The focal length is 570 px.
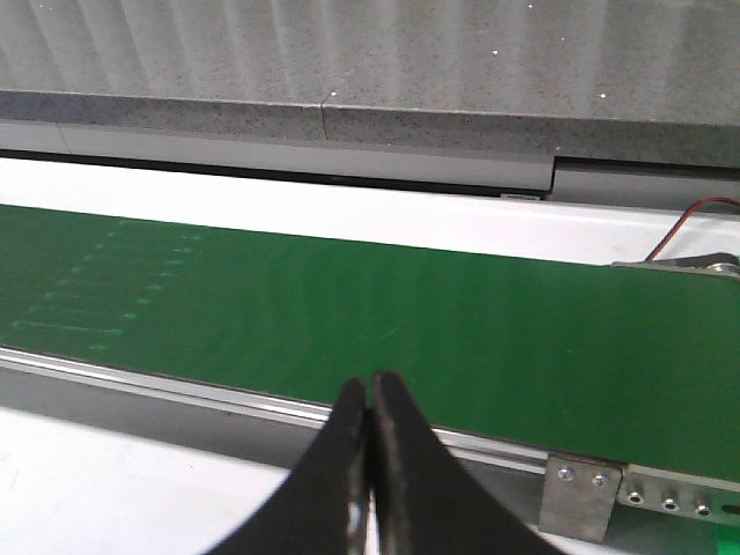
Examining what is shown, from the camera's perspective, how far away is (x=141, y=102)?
624 mm

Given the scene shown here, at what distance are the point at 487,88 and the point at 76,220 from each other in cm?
39.6

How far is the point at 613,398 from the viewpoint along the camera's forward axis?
0.978 ft

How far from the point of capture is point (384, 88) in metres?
0.585

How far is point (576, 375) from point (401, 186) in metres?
0.338

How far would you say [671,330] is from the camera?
0.331m

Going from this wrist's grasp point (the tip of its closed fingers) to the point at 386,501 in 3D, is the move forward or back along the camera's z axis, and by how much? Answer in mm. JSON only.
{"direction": "back", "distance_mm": 35}

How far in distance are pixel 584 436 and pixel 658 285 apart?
5.15 inches

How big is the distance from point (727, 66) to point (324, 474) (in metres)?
0.636

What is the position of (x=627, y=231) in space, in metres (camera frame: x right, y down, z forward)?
(0.235, -0.029, 0.516)

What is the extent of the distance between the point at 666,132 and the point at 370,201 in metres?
0.275

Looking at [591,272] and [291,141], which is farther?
[291,141]

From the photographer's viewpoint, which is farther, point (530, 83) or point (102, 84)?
point (102, 84)

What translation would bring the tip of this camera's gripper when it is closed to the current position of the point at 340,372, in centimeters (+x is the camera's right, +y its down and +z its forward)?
(-1.8, 3.1, 21.1)

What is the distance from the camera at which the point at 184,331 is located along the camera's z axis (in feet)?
1.202

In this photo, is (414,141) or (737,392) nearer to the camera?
(737,392)

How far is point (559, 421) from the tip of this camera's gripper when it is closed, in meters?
0.203

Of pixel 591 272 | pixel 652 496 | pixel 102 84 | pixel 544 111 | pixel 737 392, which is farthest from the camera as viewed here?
pixel 102 84

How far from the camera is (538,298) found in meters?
0.360

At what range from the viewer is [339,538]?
63 millimetres

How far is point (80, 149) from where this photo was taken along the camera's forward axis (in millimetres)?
713

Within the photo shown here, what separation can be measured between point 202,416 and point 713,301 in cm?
31.8

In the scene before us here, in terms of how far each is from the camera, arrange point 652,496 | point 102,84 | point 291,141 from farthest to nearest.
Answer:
point 102,84 → point 291,141 → point 652,496

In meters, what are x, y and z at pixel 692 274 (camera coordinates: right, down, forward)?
(0.207, 0.007, 0.365)

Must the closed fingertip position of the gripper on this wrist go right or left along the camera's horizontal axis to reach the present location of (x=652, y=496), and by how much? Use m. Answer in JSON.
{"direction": "right", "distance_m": 0.130}

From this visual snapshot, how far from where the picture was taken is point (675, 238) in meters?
0.497

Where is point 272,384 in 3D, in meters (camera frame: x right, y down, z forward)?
(-0.054, 0.069, 0.326)
